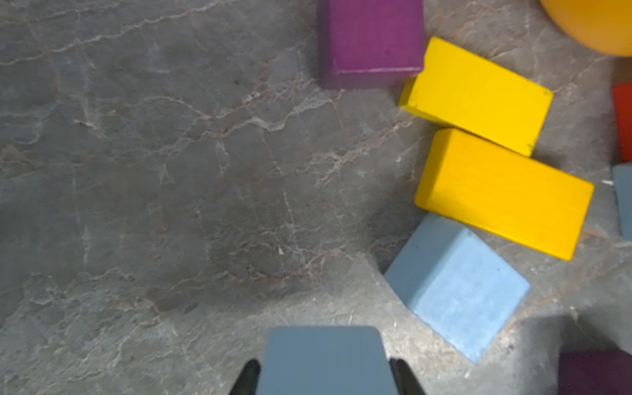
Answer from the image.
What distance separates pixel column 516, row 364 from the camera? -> Its depth is about 15.4 cm.
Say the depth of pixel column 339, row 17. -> About 10.2 cm.
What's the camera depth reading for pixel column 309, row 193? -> I'd say 13.8 cm.
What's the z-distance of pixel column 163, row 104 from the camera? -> Approximately 12.9 cm.
